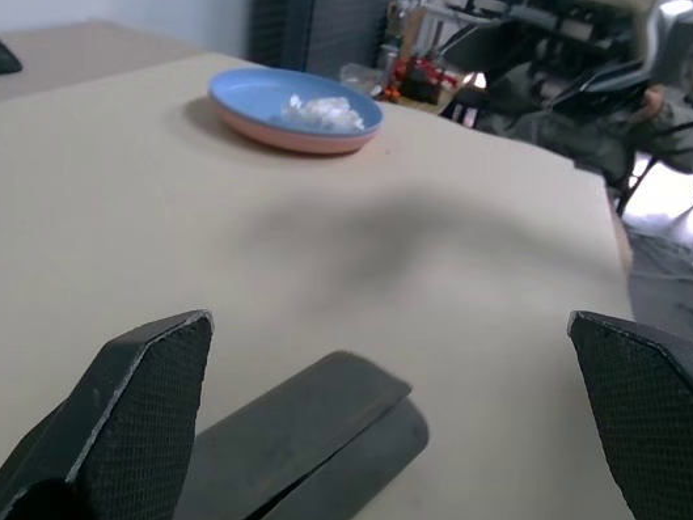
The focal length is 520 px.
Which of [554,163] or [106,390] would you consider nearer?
[106,390]

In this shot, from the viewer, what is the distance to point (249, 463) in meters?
0.18

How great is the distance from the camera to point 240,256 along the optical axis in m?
0.34

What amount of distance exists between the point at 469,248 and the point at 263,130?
22.4cm

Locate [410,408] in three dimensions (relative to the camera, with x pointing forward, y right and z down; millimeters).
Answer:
(220, 28, 64)

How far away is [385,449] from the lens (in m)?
0.21

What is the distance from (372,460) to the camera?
201mm

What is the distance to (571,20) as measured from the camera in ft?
1.09

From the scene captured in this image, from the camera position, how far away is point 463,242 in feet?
1.39

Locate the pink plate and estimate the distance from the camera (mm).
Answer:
[266,131], 495 mm

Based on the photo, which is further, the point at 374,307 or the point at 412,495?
the point at 374,307

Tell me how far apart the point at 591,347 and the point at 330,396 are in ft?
0.46

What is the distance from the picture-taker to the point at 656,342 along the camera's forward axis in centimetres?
7.6

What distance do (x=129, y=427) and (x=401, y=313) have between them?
26.6 cm

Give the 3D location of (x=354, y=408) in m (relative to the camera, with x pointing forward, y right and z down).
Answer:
(0.210, 0.003, 0.061)

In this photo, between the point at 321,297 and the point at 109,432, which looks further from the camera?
the point at 321,297

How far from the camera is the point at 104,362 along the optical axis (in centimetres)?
7.2

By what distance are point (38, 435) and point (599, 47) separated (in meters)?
0.37
